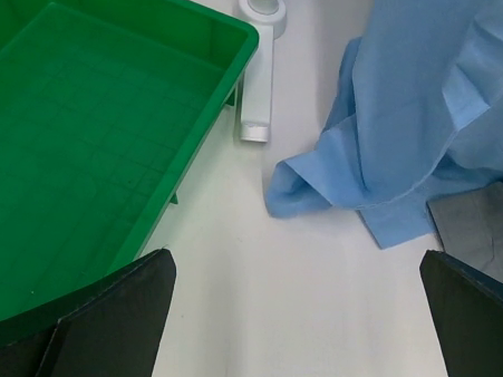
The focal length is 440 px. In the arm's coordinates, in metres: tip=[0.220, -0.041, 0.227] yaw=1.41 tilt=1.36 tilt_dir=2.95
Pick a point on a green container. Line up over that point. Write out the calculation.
Green container: pixel (92, 80)
Going straight down, the gripper lands at: (246, 364)
Offset right in the image ≈ -0.175 m
Offset up in the image ≈ 0.261 m
Image right, in the arm's axes = (cos(yaw), sin(yaw)) = (cos(1.41), sin(1.41)) = (0.160, 0.987)
Image up, in the arm's axes = (-sin(yaw), cos(yaw)) = (-0.987, 0.160)
Move = offset right × image right + offset up × image up = -0.175 × (0.160, 0.987) + 0.261 × (-0.987, 0.160) = (-0.286, -0.131) m
Target = tip + move = (0.220, -0.041) + (-0.286, -0.131) = (-0.066, -0.172) m
Distance to move = √((-0.286)² + (-0.131)²) = 0.315 m
Lined up already (within 0.02 m)? 0.315 ≥ 0.02, so no
